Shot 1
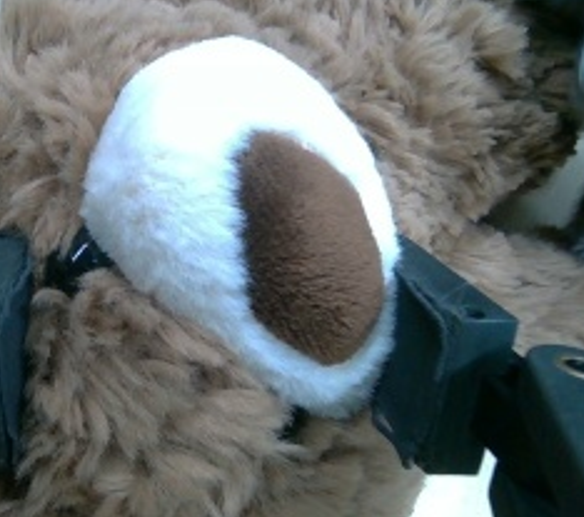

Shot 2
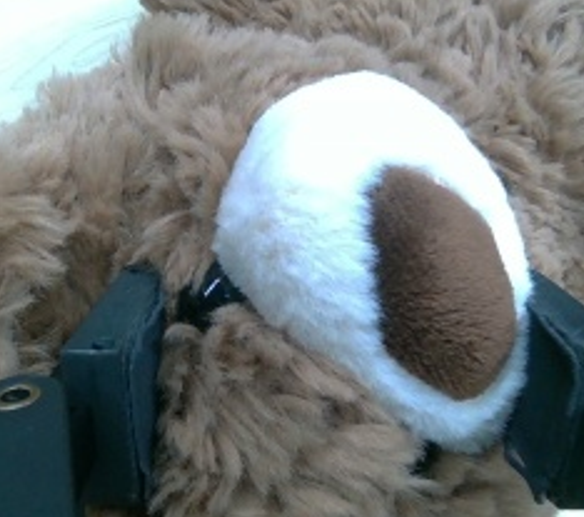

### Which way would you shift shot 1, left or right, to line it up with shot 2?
right

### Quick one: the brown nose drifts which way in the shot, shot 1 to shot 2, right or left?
right

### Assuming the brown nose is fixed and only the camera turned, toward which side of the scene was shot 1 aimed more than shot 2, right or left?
right

